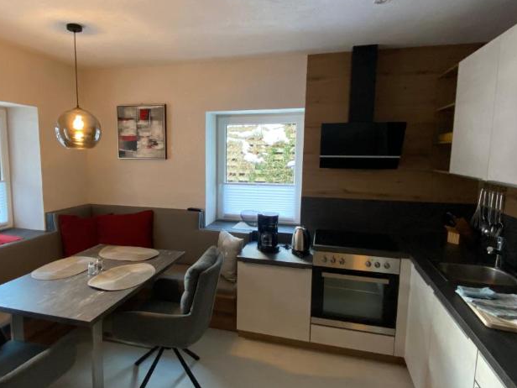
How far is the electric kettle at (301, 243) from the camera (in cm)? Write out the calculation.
Edges: (302, 226), (299, 257)
Actual span ≈ 25.2 cm
Span in the image = √((302 − 299)² + (257 − 226)²) = 31 px
Focal length ≈ 340 px
Depth = focal length × actual span ÷ span in the image = 340 × 25.2 ÷ 31 = 276.4 cm
